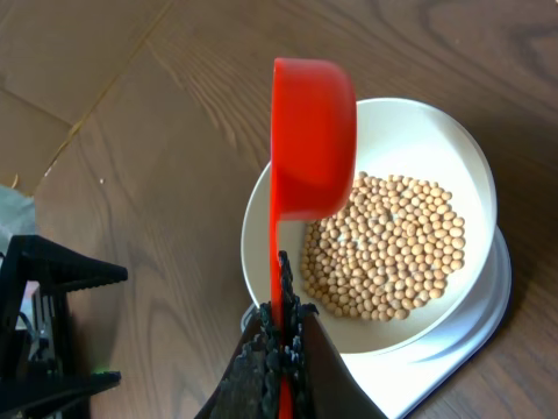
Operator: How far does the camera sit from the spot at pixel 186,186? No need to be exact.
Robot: 53 cm
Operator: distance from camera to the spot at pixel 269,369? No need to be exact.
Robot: 7 cm
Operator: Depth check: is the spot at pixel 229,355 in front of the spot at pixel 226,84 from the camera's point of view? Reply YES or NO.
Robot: YES
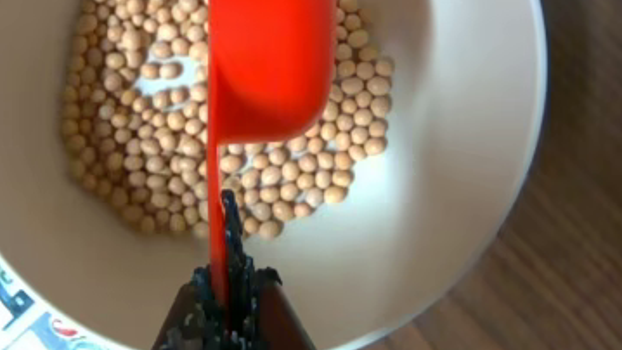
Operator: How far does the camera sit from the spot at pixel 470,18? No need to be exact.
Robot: 17 cm
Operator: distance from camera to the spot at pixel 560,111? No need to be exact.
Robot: 26 cm
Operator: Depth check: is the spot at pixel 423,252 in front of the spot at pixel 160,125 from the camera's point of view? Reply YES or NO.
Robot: YES
